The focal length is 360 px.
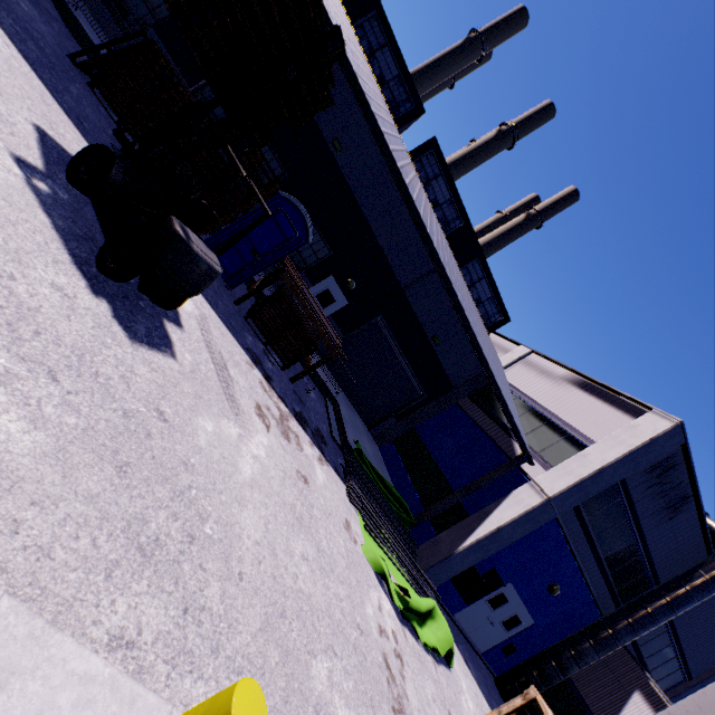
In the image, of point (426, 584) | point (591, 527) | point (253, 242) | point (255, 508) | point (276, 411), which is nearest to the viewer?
point (255, 508)

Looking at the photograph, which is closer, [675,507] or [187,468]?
[187,468]

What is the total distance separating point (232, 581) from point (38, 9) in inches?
510

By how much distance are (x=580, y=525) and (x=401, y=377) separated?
9.40 m

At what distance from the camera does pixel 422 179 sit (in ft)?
59.7

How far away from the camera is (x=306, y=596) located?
4863 mm

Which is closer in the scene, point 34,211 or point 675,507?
point 34,211

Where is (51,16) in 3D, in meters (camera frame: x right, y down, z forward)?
(-7.72, -8.62, 9.03)

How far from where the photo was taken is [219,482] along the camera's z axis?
4465 millimetres

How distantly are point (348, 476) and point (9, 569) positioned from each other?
840 centimetres

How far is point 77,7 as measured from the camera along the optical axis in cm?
986

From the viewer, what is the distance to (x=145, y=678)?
2406 mm

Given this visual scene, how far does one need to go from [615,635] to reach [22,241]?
798 inches

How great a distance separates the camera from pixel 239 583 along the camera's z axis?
3773 mm

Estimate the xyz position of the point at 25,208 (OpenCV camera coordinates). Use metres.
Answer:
(-3.68, -1.65, 3.96)

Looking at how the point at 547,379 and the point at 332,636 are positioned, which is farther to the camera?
the point at 547,379

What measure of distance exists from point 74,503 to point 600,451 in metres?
14.5

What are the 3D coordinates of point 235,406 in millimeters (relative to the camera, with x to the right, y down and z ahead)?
(-2104, 836, 6148)

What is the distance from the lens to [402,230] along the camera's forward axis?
15.8 m

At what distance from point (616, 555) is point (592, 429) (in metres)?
5.19

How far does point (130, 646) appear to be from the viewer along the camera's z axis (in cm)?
243

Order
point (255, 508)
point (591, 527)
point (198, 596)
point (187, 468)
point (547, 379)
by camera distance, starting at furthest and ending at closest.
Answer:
point (547, 379) → point (591, 527) → point (255, 508) → point (187, 468) → point (198, 596)

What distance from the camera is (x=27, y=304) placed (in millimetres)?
3242
